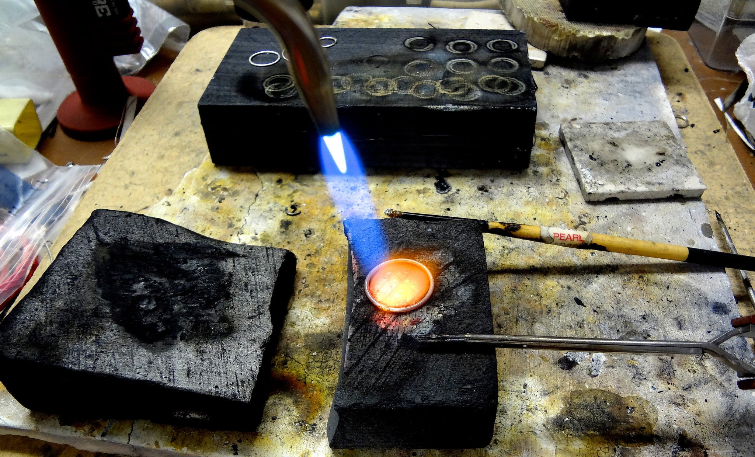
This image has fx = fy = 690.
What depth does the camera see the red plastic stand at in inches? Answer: Looks like 16.8in.
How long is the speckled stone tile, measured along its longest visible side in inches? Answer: That's around 2.7in.
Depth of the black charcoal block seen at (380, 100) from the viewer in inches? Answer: Around 13.2in.
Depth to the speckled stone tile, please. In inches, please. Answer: I'd estimate 13.6in.
